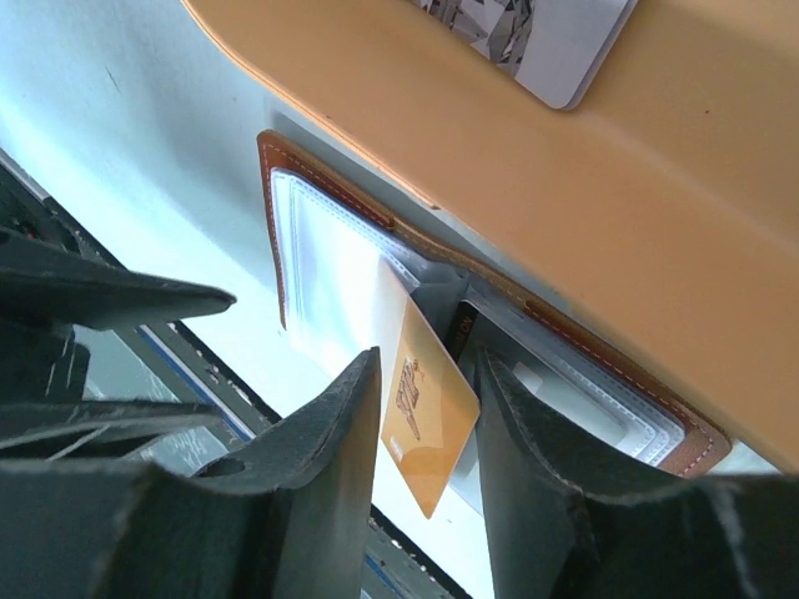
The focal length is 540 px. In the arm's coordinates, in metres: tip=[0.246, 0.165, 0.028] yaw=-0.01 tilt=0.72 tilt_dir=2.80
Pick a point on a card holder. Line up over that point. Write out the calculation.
Card holder: pixel (433, 267)
Spot straight below the gripper: (429, 358)
Error right in the picture ≈ -0.008 m
Error up in the picture ≈ 0.021 m
Picture right, in the arm's axes = (cos(yaw), sin(yaw)) = (cos(-0.01), sin(-0.01)) = (1.000, -0.010)
Picture up, in the arm's axes = (-sin(yaw), cos(yaw)) = (0.010, 1.000)
Move = error right × picture right + error up × picture up = -0.008 × (1.000, -0.010) + 0.021 × (0.010, 1.000) = (-0.008, 0.021) m
Target = tip + move = (0.246, 0.165) + (-0.008, 0.021) = (0.238, 0.186) m
Distance to move = √((-0.008)² + 0.021²) = 0.022 m
Lined up already (within 0.02 m)? 0.022 ≥ 0.02, so no
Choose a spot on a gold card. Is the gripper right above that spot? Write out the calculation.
Gold card: pixel (433, 404)
Spot straight below the gripper: (429, 358)
Error right in the picture ≈ 0.003 m
Error up in the picture ≈ -0.016 m
Picture right, in the arm's axes = (cos(yaw), sin(yaw)) = (cos(-0.01), sin(-0.01)) = (1.000, -0.010)
Picture up, in the arm's axes = (-sin(yaw), cos(yaw)) = (0.010, 1.000)
Move = error right × picture right + error up × picture up = 0.003 × (1.000, -0.010) + (-0.016) × (0.010, 1.000) = (0.003, -0.016) m
Target = tip + move = (0.246, 0.165) + (0.003, -0.016) = (0.249, 0.149) m
Distance to move = √(0.003² + (-0.016)²) = 0.016 m
Lined up (within 0.02 m)? 0.016 < 0.02, so yes
